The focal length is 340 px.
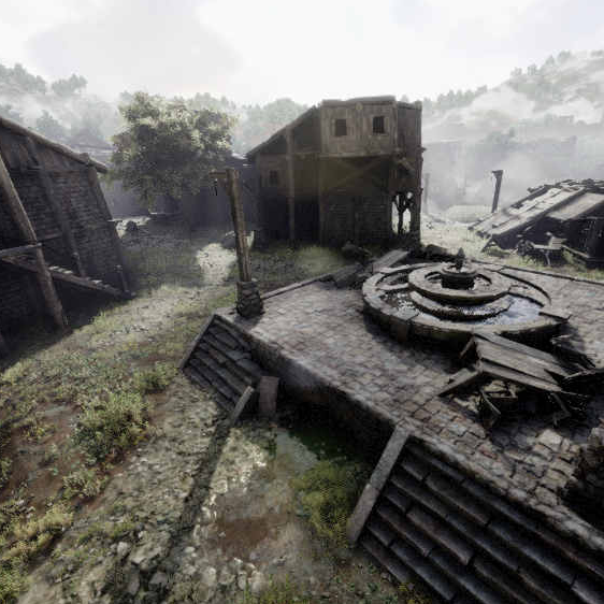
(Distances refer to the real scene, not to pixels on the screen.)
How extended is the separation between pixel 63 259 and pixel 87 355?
22.5 ft

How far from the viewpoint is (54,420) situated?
32.8 feet

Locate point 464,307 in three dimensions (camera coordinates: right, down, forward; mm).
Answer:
(5009, 185, 10420)

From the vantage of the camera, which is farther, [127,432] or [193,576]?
[127,432]

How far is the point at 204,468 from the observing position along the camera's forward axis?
807cm

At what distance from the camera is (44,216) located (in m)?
16.6

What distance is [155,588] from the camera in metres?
5.83

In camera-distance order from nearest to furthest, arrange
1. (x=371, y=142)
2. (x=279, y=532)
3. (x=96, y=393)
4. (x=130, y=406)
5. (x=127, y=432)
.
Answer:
(x=279, y=532) < (x=127, y=432) < (x=130, y=406) < (x=96, y=393) < (x=371, y=142)

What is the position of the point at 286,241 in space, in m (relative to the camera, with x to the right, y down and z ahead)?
(-1.29, -5.13, 29.28)

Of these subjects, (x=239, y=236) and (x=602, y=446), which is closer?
(x=602, y=446)

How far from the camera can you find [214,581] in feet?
19.2

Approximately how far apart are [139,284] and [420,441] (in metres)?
19.0

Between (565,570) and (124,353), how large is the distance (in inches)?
536

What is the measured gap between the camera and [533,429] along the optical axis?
6501 millimetres

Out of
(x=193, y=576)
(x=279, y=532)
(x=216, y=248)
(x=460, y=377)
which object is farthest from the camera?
(x=216, y=248)

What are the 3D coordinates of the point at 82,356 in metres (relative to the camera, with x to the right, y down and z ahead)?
(-8.26, 2.05, 13.17)

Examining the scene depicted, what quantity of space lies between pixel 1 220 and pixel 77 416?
1053cm

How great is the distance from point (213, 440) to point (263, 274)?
13.6 meters

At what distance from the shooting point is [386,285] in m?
12.7

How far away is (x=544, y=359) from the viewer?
789 cm

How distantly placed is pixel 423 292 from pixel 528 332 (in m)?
3.03

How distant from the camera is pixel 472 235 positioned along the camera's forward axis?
27481 mm

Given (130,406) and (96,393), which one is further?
(96,393)
